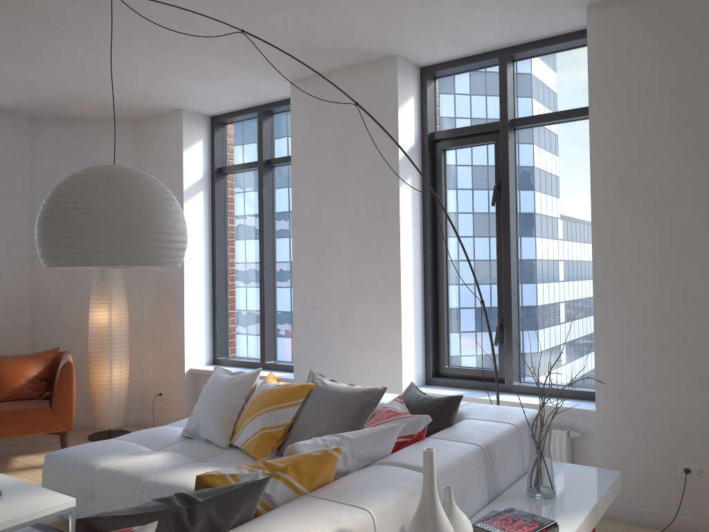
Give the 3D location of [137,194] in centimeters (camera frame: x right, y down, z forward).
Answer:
(-85, -28, 241)

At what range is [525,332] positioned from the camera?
4.31 meters

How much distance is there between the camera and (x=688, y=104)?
334 centimetres

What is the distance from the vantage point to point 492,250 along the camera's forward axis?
4453mm

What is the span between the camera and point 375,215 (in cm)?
447

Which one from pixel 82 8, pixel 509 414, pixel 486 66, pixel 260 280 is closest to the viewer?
pixel 509 414

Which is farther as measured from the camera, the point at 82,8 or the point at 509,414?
the point at 82,8

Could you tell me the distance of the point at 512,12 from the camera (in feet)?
12.2

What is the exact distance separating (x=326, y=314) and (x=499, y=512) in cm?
266

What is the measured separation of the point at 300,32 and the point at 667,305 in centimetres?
276

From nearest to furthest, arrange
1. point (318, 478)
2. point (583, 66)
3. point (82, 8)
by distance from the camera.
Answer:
point (318, 478) → point (82, 8) → point (583, 66)

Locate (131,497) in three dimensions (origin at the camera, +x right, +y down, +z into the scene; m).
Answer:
(-1.12, 1.16, 3.10)

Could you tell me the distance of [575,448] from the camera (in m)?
3.80

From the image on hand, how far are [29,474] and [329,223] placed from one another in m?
2.89

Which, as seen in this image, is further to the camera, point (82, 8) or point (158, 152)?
point (158, 152)

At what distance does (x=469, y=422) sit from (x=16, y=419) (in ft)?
11.7

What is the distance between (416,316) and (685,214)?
1.90 m

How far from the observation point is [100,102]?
5433 millimetres

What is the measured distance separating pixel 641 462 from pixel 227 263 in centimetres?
398

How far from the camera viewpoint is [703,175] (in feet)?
10.8

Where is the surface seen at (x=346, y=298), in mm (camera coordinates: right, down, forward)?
(-60, 242, 4610)

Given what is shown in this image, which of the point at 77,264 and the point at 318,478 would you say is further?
the point at 77,264

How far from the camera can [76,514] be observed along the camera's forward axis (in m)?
3.37
